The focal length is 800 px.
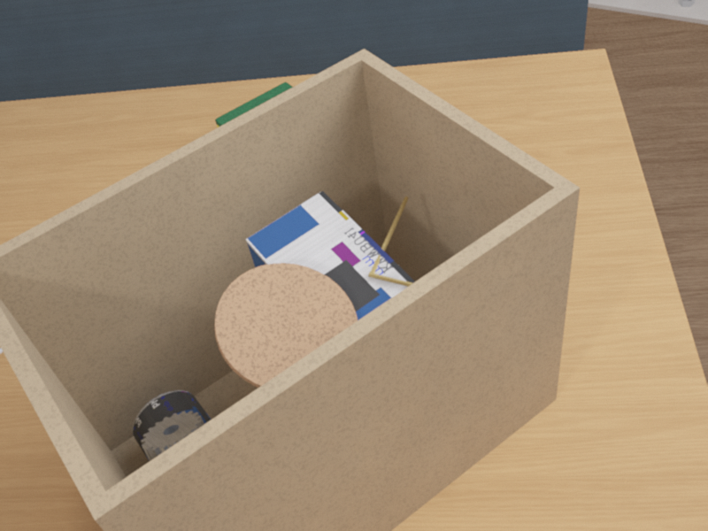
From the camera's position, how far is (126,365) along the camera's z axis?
1.904ft

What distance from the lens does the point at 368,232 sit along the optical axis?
666 millimetres

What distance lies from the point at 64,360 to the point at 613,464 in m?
0.390

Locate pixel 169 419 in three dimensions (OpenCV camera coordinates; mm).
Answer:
(-128, 106, 552)

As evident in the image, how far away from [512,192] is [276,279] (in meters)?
0.153

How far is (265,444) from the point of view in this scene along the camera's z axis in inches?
15.55

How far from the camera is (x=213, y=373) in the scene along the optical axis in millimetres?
646

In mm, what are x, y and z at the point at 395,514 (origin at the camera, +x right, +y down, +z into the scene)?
(28, 170, 542)

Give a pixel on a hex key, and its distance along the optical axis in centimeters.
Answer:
(377, 260), 51.0 centimeters

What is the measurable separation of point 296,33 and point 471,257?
0.741 m

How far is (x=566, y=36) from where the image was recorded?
1.067m

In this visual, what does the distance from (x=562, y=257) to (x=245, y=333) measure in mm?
194

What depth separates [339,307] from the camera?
19.07 inches

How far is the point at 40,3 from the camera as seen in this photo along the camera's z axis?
1.057 m

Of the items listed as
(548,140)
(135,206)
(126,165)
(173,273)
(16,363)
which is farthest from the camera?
(126,165)

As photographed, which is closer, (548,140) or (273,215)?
(273,215)

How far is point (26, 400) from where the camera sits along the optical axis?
0.670 meters

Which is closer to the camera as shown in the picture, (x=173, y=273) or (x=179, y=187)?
(x=179, y=187)

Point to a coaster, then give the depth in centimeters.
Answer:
[278,319], 47.1 centimeters
